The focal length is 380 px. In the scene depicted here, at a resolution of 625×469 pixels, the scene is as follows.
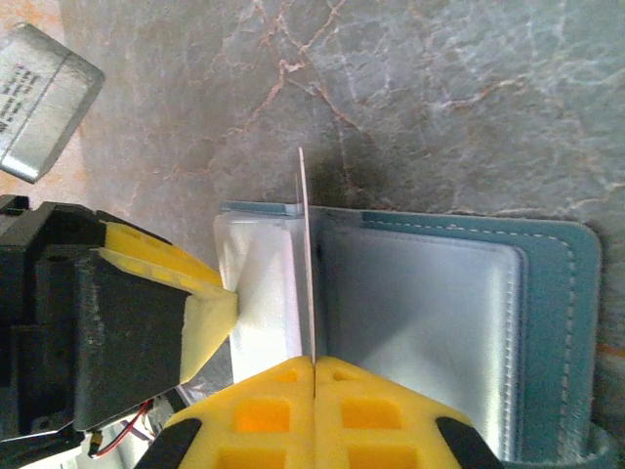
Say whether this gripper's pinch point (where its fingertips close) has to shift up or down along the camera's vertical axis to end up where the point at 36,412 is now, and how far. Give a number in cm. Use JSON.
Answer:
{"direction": "down", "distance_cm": 2.5}

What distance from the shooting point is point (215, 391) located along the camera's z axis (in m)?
0.254

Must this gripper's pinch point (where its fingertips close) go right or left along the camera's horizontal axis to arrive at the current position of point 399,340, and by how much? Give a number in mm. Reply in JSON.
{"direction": "right", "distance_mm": 23}

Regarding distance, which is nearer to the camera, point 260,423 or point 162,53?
point 260,423

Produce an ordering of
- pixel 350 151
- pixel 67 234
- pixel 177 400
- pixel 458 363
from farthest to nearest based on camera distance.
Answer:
1. pixel 177 400
2. pixel 67 234
3. pixel 350 151
4. pixel 458 363

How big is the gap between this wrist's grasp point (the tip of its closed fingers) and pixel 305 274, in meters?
0.045

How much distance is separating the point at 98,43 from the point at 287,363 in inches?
14.22

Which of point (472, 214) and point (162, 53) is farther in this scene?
point (162, 53)

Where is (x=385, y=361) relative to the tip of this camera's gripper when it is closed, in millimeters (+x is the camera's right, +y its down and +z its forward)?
(20, 4, 21)

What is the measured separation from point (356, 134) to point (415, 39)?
0.030 meters

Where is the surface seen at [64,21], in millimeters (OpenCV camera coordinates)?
(-280, -233, 421)

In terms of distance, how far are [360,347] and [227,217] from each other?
83 millimetres

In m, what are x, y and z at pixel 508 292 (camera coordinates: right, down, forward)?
(0.041, 0.013, 0.082)

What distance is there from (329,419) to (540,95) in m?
0.073

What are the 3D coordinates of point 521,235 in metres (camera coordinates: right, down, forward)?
(0.044, 0.001, 0.081)

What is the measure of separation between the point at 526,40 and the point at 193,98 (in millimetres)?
166

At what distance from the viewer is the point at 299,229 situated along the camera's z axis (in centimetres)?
13.2

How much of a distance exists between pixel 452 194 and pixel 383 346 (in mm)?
50

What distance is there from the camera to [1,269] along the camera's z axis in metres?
0.112

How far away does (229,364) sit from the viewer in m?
0.225

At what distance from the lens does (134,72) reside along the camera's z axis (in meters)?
0.267

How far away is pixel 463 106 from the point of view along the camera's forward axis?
87 millimetres

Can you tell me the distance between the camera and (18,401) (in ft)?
0.393

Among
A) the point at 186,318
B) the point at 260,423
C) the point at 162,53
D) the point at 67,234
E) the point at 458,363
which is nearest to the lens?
the point at 260,423

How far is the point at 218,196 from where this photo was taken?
19.7cm

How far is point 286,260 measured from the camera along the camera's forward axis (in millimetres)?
135

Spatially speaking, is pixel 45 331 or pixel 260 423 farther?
pixel 45 331
